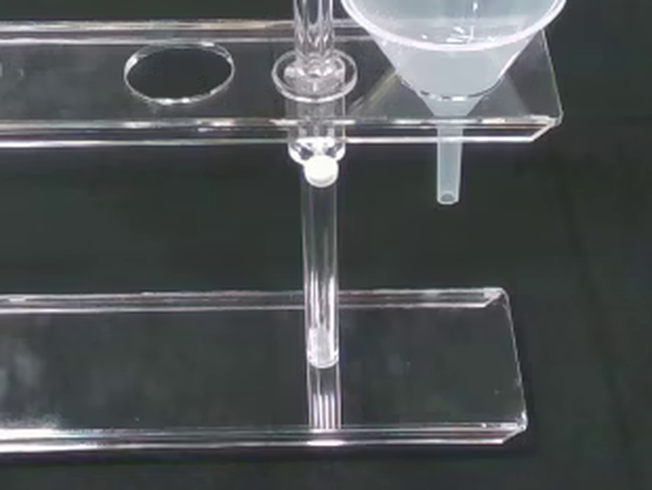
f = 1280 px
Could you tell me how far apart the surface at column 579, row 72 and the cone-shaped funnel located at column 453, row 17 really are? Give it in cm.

~33.1 centimeters.

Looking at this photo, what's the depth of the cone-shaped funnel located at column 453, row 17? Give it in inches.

~21.2 inches.

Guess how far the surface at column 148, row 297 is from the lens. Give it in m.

~0.697 meters.

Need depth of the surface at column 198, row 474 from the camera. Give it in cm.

~61.2 centimeters.

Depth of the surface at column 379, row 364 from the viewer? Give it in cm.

~66.0 centimeters.

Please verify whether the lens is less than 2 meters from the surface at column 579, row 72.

Yep.

